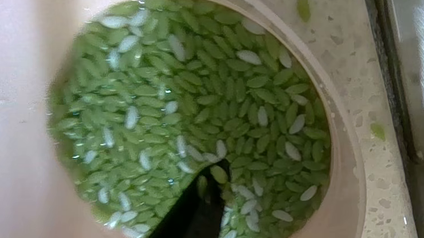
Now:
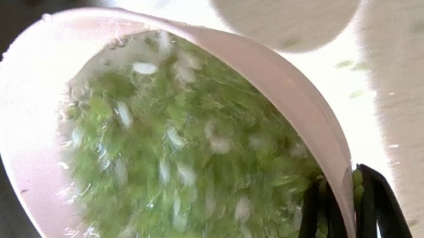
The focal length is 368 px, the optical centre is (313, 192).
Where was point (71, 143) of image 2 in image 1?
out of view
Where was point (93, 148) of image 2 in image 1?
out of view
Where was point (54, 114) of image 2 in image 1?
out of view
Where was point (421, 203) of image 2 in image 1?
out of view
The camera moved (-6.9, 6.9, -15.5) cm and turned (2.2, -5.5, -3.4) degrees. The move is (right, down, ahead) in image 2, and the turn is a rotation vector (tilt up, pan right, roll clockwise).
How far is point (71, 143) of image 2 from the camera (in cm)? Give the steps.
In image 1: out of view, so can't triangulate
Depth ≈ 15.4 cm
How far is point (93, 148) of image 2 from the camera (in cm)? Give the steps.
In image 1: out of view, so can't triangulate
Depth ≈ 15.5 cm
